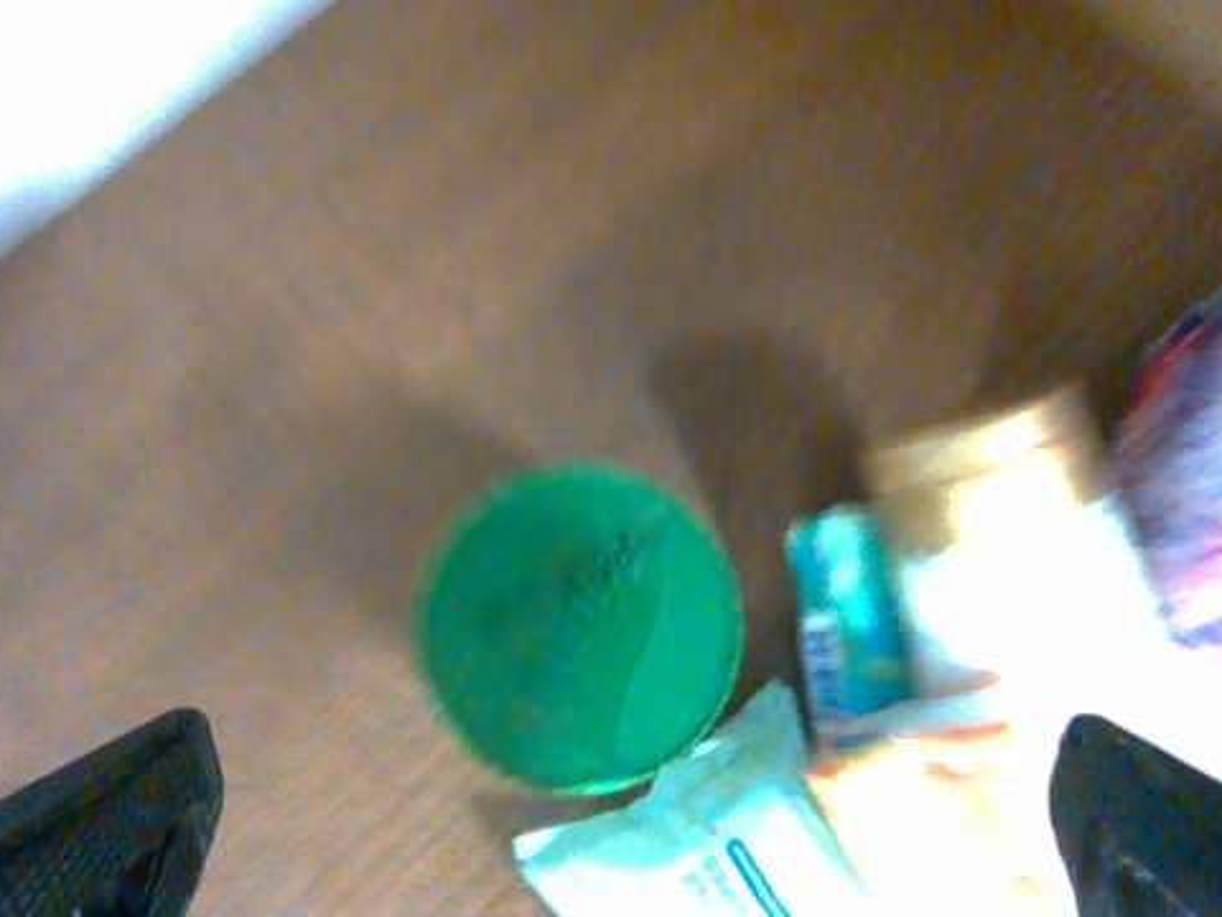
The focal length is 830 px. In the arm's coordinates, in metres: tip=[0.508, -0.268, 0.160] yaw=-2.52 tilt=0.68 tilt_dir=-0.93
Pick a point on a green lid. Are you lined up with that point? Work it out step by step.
Green lid: pixel (579, 607)
Spot straight below the gripper: (633, 722)
Offset right in the picture ≈ -0.012 m
Offset up in the picture ≈ 0.023 m
Picture right, in the arm's axes = (cos(yaw), sin(yaw)) = (cos(-2.52), sin(-2.52)) = (-0.813, -0.582)
Picture up, in the arm's axes = (-sin(yaw), cos(yaw)) = (0.582, -0.813)
Move = offset right · picture right + offset up · picture up = -0.012 · (-0.813, -0.582) + 0.023 · (0.582, -0.813) = (0.023, -0.012) m
Goal = tip + move = (0.508, -0.268) + (0.023, -0.012) = (0.531, -0.280) m
Distance to move = √(0.023² + (-0.012)²) = 0.026 m
Lined up (within 0.02 m)? 0.026 ≥ 0.02, so no
